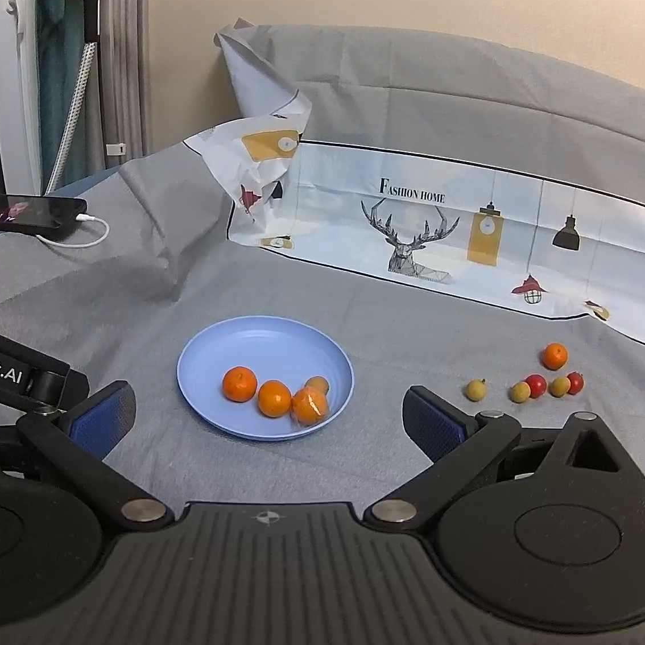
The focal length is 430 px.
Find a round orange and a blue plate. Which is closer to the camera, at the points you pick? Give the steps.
Round orange: at (240, 384), depth ≈ 44.1 cm
Blue plate: at (288, 351), depth ≈ 52.0 cm
Depths: 44.1 < 52.0
Closer: round orange
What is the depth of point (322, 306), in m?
0.628
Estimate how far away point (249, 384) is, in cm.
44.4
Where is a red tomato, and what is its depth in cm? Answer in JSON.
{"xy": [537, 384], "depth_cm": 45.3}
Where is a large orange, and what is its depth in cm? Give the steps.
Position in the image: (275, 399)
Edges: (274, 380), (274, 417)
Size in the image = 417 − 380 = 37 px
Actual size ≈ 3.9 cm
Depth = focal length × actual size ÷ size in the image = 430 × 3.9 ÷ 37 = 45.3 cm
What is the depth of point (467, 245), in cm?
74.8
